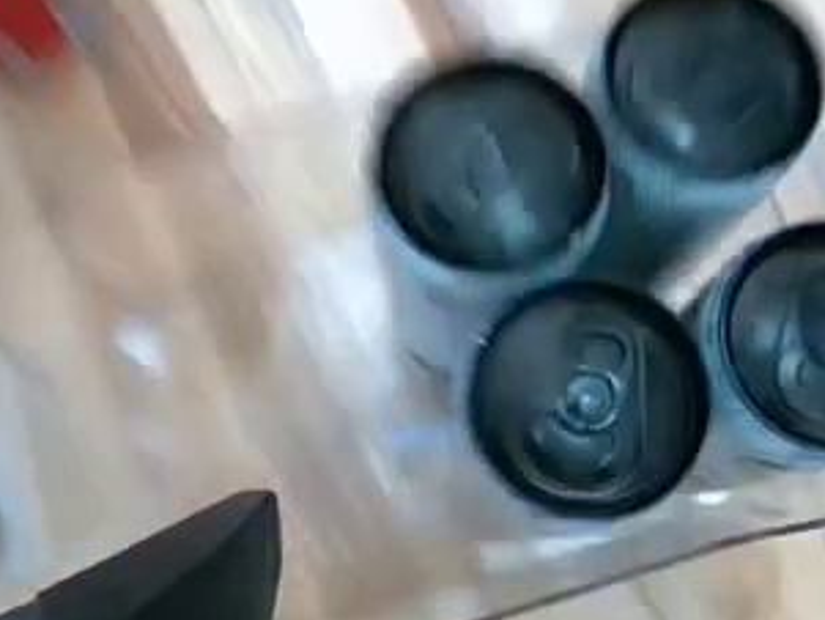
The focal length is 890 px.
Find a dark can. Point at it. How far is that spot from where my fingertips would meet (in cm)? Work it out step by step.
Where the fingertips would meet: at (580, 534), depth ~ 10.9 cm
Dark can: at (708, 78), depth ~ 21.5 cm
Forward = object depth - fingertip depth = 21.5 - 10.9 = 10.6 cm
Right of the fingertips ~ 4.1 cm
Down from the fingertips ~ -9.3 cm
Distance = sqrt(forward**2 + right**2 + down**2) = sqrt(10.6**2 + 4.1**2 + (-9.3)**2) = 14.7 cm
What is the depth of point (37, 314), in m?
0.36
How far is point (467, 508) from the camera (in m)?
0.35
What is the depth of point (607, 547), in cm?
35.0
